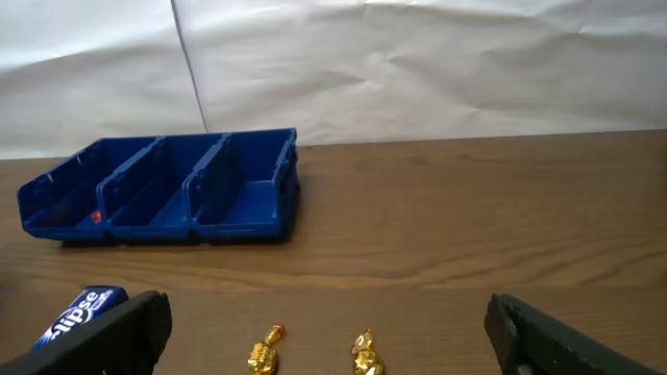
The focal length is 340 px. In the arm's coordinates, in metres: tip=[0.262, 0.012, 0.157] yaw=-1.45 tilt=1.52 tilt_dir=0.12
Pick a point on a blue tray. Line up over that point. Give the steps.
Blue tray: pixel (198, 186)
Where the gripper would land: below the picture
Offset right in the picture: about -0.157 m
Offset up in the picture: about 0.247 m
Picture right, in the arm's axes = (cos(yaw), sin(yaw)) = (cos(-1.45), sin(-1.45)) = (0.121, -0.993)
Picture up, in the arm's axes = (-sin(yaw), cos(yaw)) = (0.993, 0.121)
Move = offset right * picture right + offset up * picture up = -0.157 * (0.121, -0.993) + 0.247 * (0.993, 0.121) = (0.226, 0.186) m
New position = tip + move = (0.262, 0.012) + (0.226, 0.186) = (0.488, 0.198) m
Length of the move = sqrt(0.226^2 + 0.186^2) = 0.293 m
Lined up already (within 0.02 m)? 0.293 >= 0.02, so no
